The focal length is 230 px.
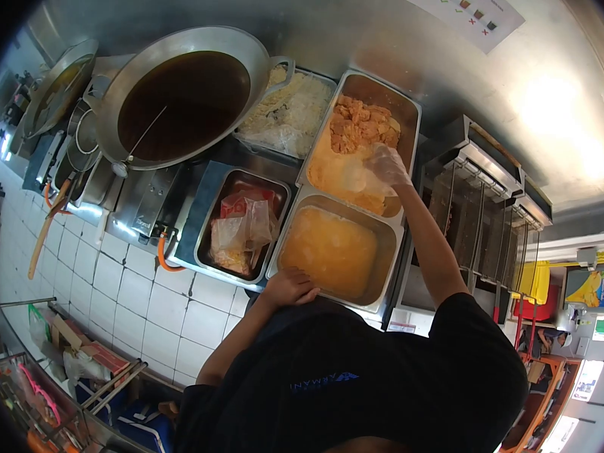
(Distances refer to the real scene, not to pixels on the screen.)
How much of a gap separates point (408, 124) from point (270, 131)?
55.1 centimetres

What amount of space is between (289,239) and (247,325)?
0.949 ft

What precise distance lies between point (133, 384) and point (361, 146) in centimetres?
200.9

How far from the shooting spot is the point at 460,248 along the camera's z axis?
30.29 inches

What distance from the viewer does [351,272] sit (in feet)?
2.26

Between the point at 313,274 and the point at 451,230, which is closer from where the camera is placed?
the point at 313,274

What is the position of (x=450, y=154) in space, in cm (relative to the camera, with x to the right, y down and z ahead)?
(51.1, -25.6, 65.6)

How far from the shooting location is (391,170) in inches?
20.29

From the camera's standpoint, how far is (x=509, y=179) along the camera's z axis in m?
0.61

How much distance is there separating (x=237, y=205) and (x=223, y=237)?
0.10 meters

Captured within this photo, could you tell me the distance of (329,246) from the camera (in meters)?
0.69

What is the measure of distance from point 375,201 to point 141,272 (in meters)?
1.60

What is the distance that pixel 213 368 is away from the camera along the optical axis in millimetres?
397

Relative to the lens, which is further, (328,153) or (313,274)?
(328,153)

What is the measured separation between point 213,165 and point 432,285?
28.00 inches

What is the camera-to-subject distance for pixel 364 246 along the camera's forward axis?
2.356 ft

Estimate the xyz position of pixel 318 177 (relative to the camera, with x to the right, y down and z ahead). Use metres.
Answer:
(0.054, -0.161, 0.748)

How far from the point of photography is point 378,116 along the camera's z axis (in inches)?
31.90

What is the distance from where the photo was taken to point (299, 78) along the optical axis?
75.7cm

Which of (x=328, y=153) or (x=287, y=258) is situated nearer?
(x=287, y=258)

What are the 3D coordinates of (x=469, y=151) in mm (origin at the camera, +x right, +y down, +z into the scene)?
(672, -310, 721)
